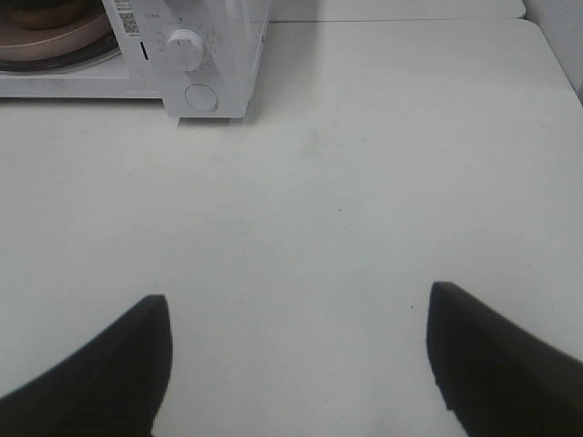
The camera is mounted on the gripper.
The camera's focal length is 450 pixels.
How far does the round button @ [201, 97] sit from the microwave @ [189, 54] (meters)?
0.067 meters

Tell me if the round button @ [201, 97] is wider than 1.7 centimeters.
yes

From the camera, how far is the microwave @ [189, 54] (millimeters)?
451 millimeters

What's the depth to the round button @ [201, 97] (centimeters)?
51.1 centimeters

